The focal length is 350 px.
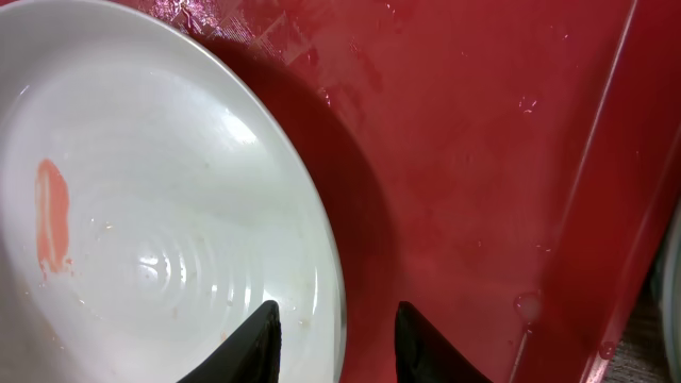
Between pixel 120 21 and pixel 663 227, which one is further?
pixel 120 21

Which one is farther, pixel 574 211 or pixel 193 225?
pixel 193 225

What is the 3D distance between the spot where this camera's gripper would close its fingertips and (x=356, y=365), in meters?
0.044

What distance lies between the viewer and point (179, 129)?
0.119 metres

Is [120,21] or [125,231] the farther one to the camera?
[125,231]

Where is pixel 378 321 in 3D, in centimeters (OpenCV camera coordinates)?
(1.4, 4.6, 12.0)

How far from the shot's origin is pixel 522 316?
0.354 ft

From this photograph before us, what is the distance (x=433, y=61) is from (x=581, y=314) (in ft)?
0.273

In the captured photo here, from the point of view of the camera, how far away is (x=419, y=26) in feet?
0.318

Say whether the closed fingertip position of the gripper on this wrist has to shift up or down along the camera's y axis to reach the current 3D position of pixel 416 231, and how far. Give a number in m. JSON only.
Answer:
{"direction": "up", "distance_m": 0.022}

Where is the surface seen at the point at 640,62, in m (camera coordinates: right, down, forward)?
(0.075, -0.032, 0.085)

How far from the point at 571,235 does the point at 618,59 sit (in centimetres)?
4.8

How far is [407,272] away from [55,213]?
0.479 feet

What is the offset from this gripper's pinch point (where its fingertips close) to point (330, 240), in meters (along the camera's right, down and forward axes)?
(-0.002, -0.018, 0.019)

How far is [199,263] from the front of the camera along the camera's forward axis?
0.424 feet

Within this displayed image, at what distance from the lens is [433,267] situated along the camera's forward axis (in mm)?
111

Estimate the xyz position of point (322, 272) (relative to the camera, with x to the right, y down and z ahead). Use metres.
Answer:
(-0.005, 0.028, 0.117)

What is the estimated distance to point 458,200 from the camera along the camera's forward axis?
105 mm

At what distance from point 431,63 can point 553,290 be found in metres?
0.077

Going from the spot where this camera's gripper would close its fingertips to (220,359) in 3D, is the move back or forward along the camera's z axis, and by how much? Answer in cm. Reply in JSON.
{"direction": "back", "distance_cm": 3.3}

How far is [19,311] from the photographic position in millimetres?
162

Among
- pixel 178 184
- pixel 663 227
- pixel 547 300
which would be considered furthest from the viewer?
pixel 178 184

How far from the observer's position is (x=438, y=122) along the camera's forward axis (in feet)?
0.332

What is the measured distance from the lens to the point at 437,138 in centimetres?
10.2

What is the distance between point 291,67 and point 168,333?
117mm

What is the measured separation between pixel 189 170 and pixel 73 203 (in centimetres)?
6.1

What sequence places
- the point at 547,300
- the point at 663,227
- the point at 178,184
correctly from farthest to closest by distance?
the point at 178,184 → the point at 547,300 → the point at 663,227
